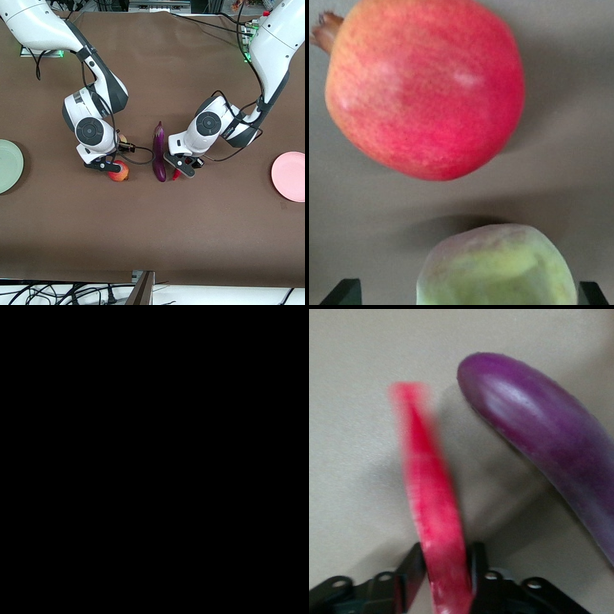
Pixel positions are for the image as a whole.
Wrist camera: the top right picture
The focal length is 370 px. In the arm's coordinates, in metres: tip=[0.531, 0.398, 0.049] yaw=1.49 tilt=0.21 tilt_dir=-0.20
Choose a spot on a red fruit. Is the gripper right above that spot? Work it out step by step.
Red fruit: pixel (426, 79)
Going straight down, the gripper lands at: (473, 290)
Gap right in the image ≈ -0.010 m
Gap up in the image ≈ 0.096 m
Image right, in the arm's axes = (cos(yaw), sin(yaw)) = (cos(1.49), sin(1.49)) = (0.081, 0.997)
Image up, in the arm's axes = (-sin(yaw), cos(yaw)) = (-0.997, 0.081)
Move = gap right × image right + gap up × image up = -0.010 × (0.081, 0.997) + 0.096 × (-0.997, 0.081) = (-0.097, -0.002) m
Goal = tip + move = (0.531, 0.398) + (-0.097, -0.002) = (0.434, 0.396) m
Distance to move = √((-0.097)² + (-0.002)²) = 0.097 m
Lined up (within 0.02 m)? 0.097 ≥ 0.02, so no
